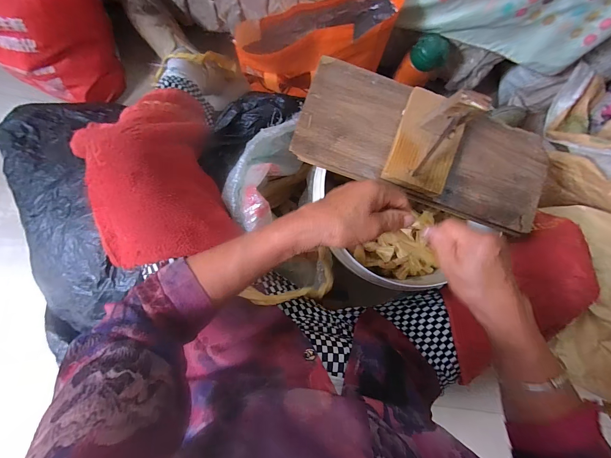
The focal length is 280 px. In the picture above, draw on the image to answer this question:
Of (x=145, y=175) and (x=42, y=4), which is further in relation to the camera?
(x=42, y=4)

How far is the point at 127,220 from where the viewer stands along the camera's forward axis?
1.265ft

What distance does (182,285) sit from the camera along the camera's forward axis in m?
0.267

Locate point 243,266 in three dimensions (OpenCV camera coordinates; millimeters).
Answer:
(-60, 36, 272)

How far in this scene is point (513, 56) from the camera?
0.603m

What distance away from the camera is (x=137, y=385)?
0.203 meters

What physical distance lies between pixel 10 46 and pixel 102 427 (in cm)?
77.4

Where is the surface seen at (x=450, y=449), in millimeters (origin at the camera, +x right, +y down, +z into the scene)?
(115, 176, 224)

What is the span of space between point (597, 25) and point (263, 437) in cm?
83.3

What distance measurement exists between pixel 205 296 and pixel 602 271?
27.17 inches

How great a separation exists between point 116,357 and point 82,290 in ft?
1.197

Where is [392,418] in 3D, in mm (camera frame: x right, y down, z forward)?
(74, 161, 239)

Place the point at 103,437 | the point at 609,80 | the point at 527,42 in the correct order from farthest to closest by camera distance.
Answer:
1. the point at 609,80
2. the point at 527,42
3. the point at 103,437

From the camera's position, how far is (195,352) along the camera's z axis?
394mm

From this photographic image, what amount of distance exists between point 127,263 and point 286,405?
0.315 meters

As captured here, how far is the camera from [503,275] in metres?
0.287

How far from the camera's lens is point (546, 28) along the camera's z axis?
0.546m

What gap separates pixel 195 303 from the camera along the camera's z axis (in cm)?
27.1

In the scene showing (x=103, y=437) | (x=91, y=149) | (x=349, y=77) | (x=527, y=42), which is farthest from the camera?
(x=527, y=42)

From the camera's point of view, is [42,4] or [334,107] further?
[42,4]

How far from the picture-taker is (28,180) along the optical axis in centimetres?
50.5

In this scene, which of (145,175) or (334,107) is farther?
(334,107)

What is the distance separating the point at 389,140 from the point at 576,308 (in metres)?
0.380
